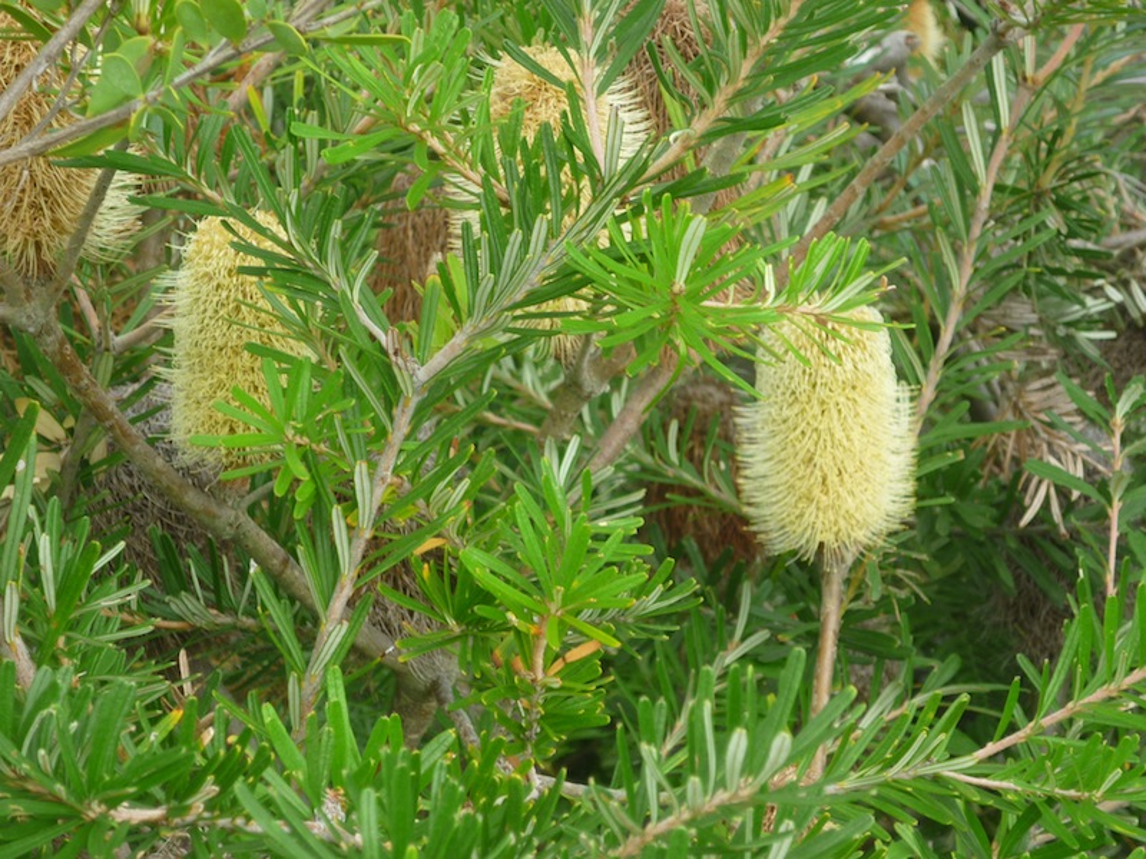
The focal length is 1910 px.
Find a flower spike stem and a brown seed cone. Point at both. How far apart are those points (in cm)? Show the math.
Flower spike stem: pixel (828, 643), depth ~ 68.7 cm
Brown seed cone: pixel (701, 514), depth ~ 80.9 cm
Gap across the image ~ 5.6 cm
Depth gap = 80.9 - 68.7 = 12.2 cm
Distance = sqrt(gap across the image**2 + depth gap**2) = sqrt(5.6**2 + 12.2**2) = 13.4 cm
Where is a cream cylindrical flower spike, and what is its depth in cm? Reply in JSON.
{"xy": [550, 115], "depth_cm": 60.1}
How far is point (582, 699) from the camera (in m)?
0.544
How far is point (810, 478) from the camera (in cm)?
67.0
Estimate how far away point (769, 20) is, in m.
0.557
